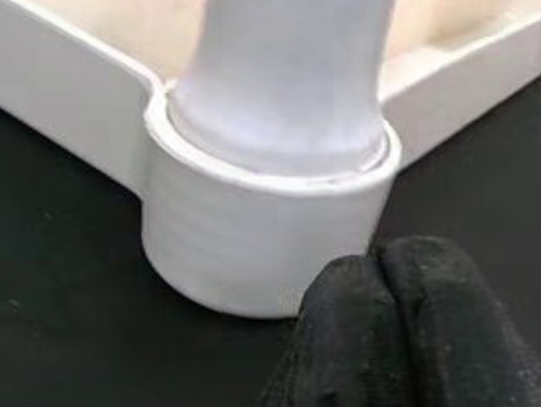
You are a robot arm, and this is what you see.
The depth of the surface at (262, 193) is 137mm.
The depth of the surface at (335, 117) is 142mm.
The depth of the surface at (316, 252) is 149mm.
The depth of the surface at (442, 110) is 239mm.
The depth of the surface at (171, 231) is 152mm.
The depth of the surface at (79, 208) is 186mm.
